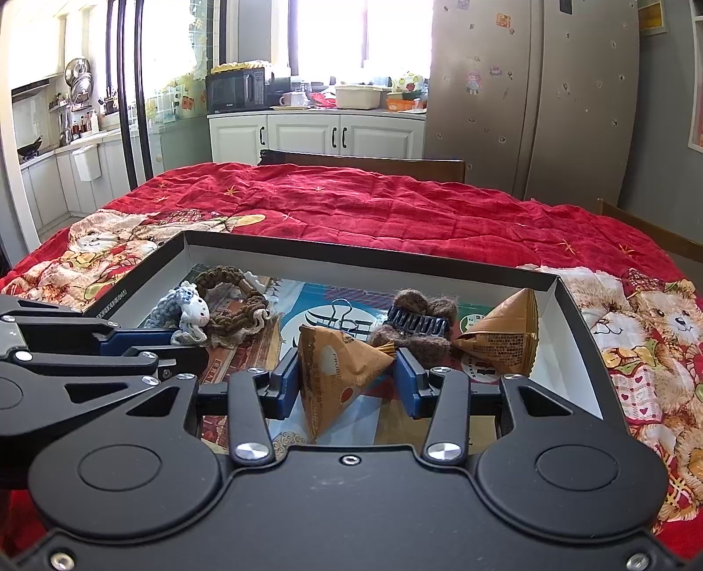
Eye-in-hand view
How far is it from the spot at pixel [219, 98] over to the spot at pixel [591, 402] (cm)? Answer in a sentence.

Taking depth into account, the spot at pixel [219, 98] and the spot at pixel [591, 402] are 224.7 centimeters apart.

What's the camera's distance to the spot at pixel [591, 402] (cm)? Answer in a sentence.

The camera is separated from the spot at pixel [591, 402] by 13.8 centimeters.

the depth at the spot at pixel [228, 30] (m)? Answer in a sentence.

From the lens, the spot at pixel [228, 30] is about 1.740 meters away.

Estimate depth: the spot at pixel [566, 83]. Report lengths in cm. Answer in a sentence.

The depth of the spot at pixel [566, 83] is 89.9 centimeters.

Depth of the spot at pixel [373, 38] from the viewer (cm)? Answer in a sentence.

Relative to the camera, the spot at pixel [373, 38] sits at a depth of 170.0 centimeters.

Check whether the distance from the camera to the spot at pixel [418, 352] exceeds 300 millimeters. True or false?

false

